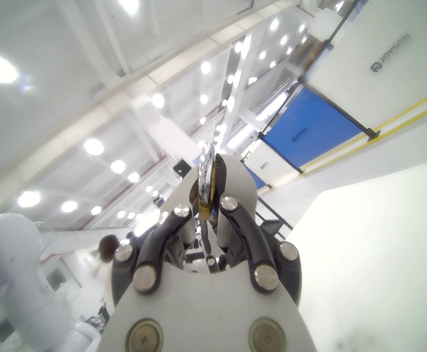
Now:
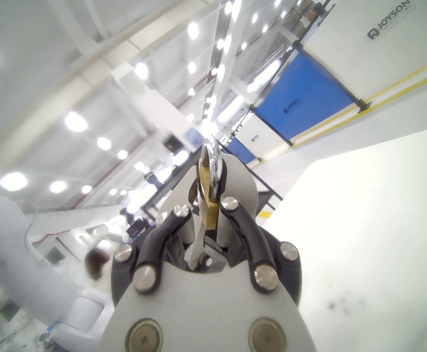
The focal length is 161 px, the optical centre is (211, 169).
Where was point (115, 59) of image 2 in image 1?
[135, 91]
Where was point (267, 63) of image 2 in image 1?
[274, 95]
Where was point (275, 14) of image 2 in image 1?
[281, 51]
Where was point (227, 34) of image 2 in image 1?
[237, 70]
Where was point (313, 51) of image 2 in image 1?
[318, 84]
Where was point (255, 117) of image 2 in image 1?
[263, 145]
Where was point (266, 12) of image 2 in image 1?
[273, 50]
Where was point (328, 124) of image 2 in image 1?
[338, 152]
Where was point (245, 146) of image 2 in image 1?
[254, 173]
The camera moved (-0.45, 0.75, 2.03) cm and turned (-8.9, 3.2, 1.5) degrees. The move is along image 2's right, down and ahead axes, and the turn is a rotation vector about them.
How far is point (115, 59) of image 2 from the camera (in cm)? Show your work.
Same point in image 1: (135, 91)
Lens distortion: too large to triangulate
Depth ~ 300.5 cm
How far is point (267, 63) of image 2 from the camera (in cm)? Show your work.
Same point in image 1: (274, 95)
Lens distortion: small
Without the rotation = (274, 95) rotated by (8.9, -3.2, -1.5) degrees = (267, 62)
Parallax in y = 62 - 63 = -1 px, too small to triangulate
Depth ~ 630.4 cm
